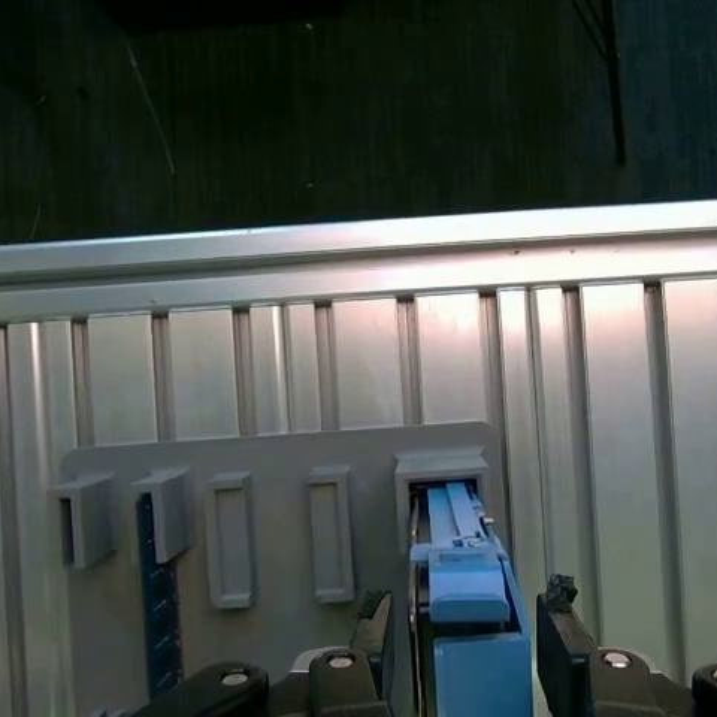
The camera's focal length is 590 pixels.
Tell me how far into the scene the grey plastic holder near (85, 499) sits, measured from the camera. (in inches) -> about 10.1 in
